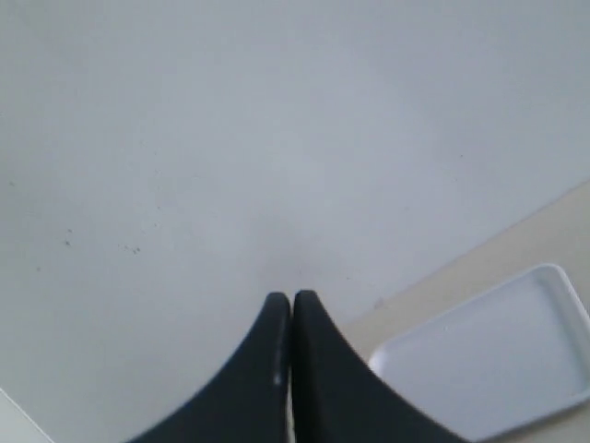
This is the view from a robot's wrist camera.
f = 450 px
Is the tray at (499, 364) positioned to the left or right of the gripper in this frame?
right
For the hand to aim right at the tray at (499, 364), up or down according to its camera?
down
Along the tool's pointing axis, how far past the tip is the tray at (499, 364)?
26.7 centimeters
